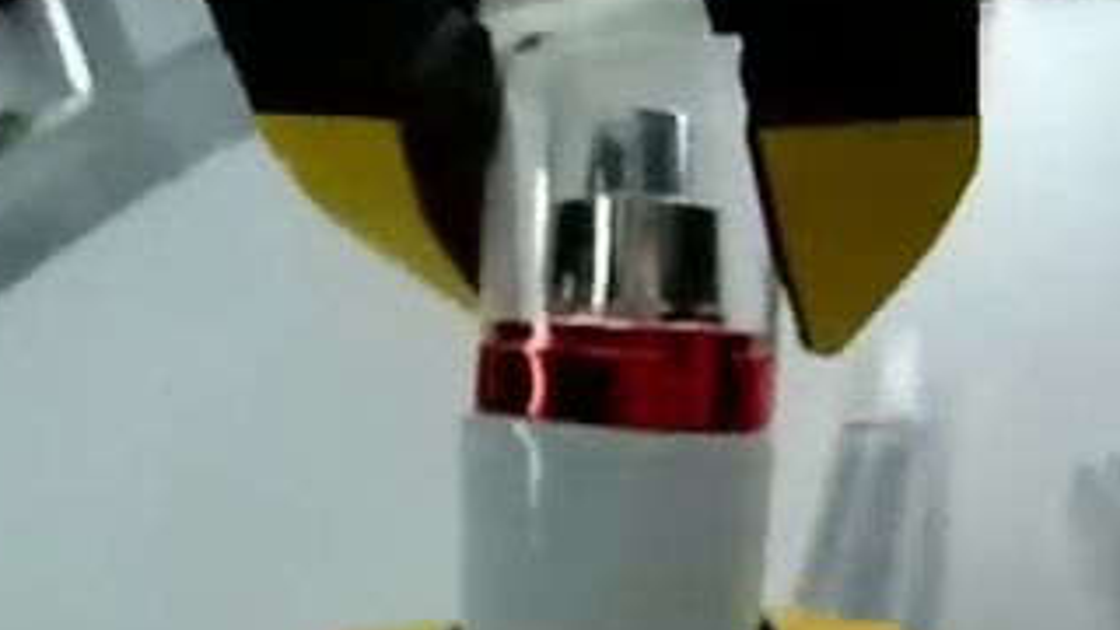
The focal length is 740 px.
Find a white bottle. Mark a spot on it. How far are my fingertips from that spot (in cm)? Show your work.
Where the fingertips would meet: pixel (563, 590), depth ≈ 12.4 cm
White bottle: pixel (621, 425), depth ≈ 8.3 cm
Forward = object depth - fingertip depth = 8.3 - 12.4 = -4.1 cm
Right of the fingertips ≈ 0.7 cm
Down from the fingertips ≈ -3.7 cm
Straight-line distance = √(forward² + right² + down²) = √((-4.1)² + 0.7² + (-3.7)²) = 5.6 cm
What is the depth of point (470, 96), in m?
0.089
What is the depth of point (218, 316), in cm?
43.8
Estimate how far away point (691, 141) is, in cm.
8.8
